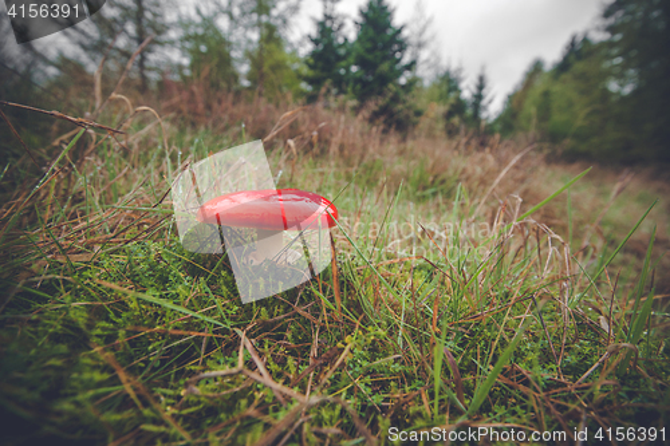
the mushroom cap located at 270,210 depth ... 0.250 m
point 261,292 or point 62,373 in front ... point 62,373
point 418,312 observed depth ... 0.285 m
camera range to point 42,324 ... 0.212 m
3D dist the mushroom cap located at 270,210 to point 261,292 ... 0.081 m
